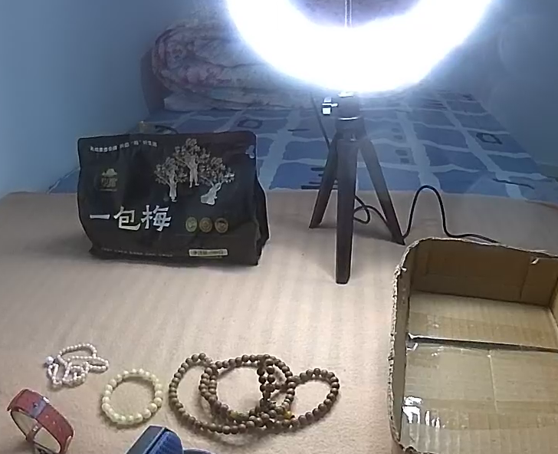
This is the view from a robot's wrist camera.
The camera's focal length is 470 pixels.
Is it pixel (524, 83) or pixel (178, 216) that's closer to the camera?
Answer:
Going with pixel (178, 216).
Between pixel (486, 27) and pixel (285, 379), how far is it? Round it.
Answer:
About 1.6 metres.
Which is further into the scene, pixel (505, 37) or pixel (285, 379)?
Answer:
Pixel (505, 37) is the more distant one.
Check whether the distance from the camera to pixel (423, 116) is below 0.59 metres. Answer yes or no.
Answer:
no
